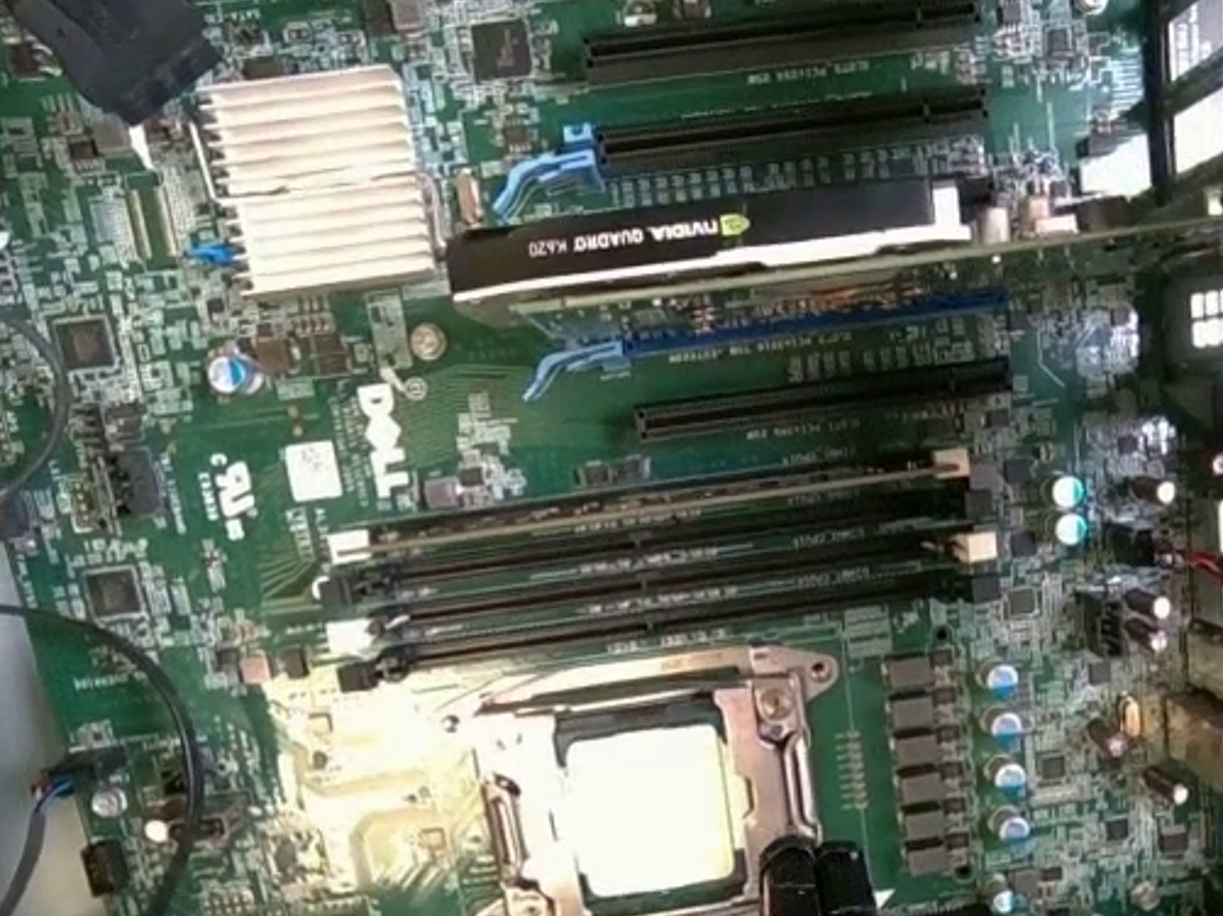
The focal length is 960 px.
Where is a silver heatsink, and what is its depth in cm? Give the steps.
Pixel: (321, 172)
Opposite edges: (303, 73), (329, 289)
Size in pixels = sqrt((329 - 303)**2 + (289 - 73)**2) = 218 px
Real size ~ 4.5 cm
Depth = focal length * real size / size in pixels = 960 * 4.5 / 218 = 19.8 cm
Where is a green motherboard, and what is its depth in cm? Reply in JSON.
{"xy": [328, 477], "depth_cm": 22.8}
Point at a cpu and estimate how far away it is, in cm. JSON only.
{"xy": [648, 817], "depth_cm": 24.0}
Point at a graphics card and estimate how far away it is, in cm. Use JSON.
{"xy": [718, 233], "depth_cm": 15.8}
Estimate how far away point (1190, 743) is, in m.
0.25
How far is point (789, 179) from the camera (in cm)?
22.3
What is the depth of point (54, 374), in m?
0.21
